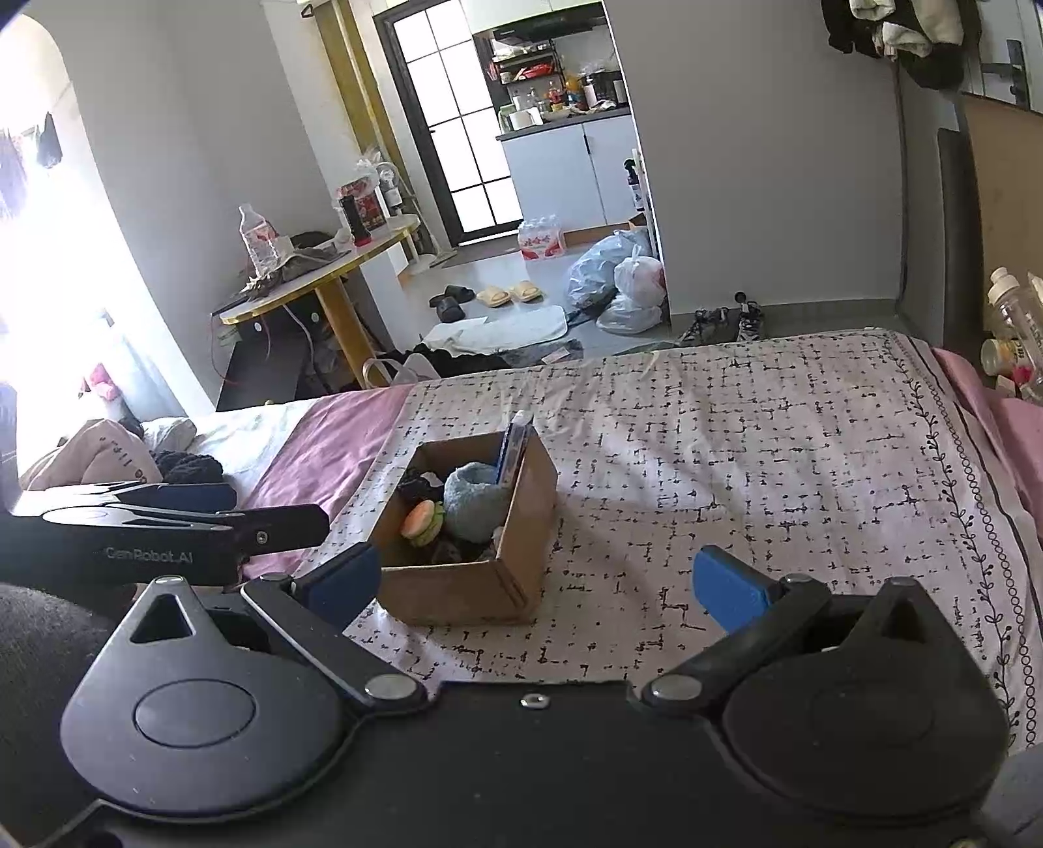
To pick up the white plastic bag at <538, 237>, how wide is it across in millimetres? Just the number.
246
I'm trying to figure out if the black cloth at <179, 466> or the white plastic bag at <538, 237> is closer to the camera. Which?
black cloth
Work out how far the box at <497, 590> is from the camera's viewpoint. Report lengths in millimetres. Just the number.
407
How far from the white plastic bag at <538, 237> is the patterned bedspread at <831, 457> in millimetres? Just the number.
2463
